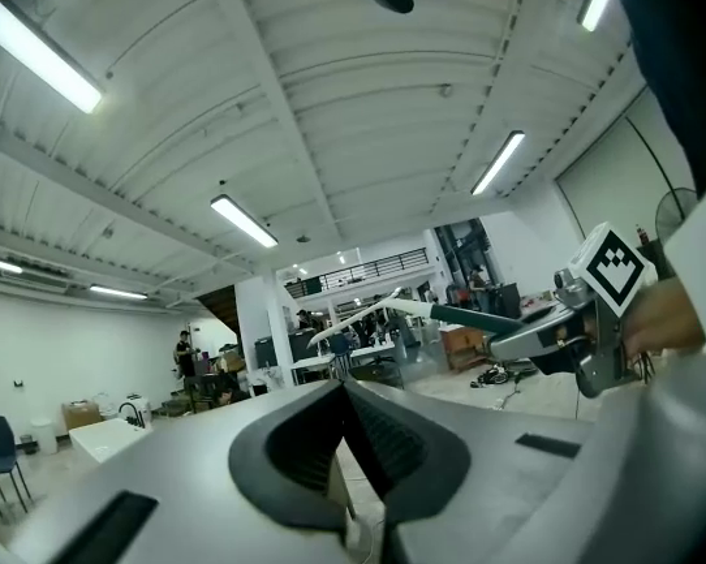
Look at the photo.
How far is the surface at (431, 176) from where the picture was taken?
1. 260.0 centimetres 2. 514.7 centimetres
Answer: 1.
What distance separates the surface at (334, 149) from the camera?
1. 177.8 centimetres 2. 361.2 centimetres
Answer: 1.
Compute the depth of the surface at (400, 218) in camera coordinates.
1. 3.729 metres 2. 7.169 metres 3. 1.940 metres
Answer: 1.
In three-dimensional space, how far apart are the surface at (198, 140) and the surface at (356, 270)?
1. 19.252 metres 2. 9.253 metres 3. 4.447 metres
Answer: 3.
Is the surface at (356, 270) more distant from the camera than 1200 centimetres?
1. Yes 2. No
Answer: 2.
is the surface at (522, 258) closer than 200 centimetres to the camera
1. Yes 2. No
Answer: 2.
